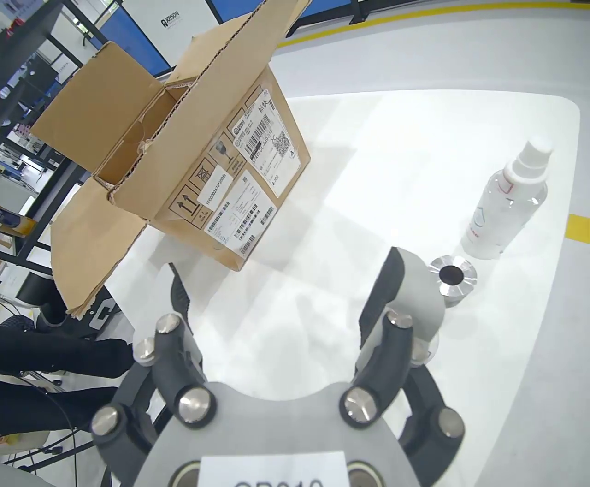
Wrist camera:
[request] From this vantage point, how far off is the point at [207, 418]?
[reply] approx. 0.056m
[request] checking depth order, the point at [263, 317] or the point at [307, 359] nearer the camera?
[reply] the point at [307, 359]
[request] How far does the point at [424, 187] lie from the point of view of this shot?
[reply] approx. 0.286m
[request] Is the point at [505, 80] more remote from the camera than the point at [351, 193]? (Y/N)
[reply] Y
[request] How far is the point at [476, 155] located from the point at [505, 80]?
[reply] approx. 1.343m
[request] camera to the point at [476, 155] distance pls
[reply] approx. 0.272m
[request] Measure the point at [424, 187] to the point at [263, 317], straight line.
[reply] approx. 0.279m
